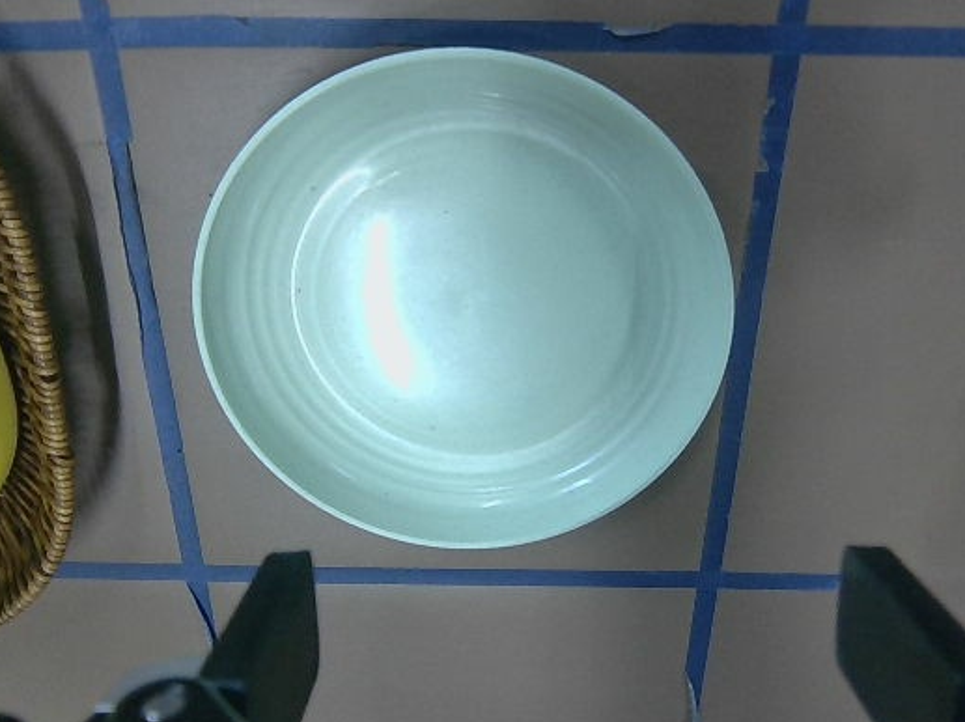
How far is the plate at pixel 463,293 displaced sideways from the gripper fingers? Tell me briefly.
It comes to 3.4 cm to the left.
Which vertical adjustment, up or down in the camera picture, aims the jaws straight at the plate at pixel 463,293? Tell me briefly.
It has to go up to point at the plate at pixel 463,293.
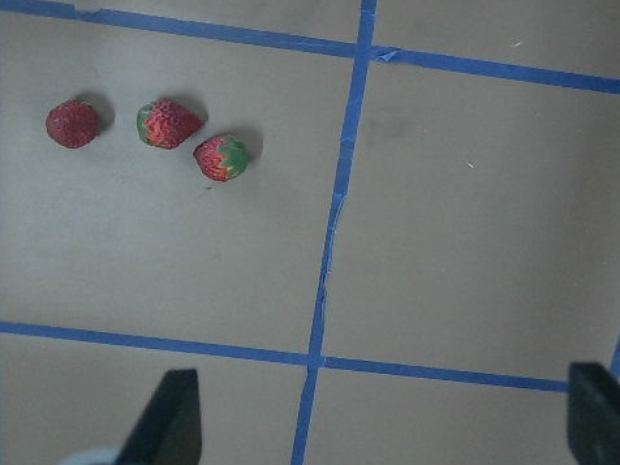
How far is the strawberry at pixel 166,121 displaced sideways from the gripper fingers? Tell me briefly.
It comes to 12.1 cm to the left.
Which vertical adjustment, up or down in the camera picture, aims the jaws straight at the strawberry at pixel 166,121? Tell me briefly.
It has to go up to point at the strawberry at pixel 166,121.
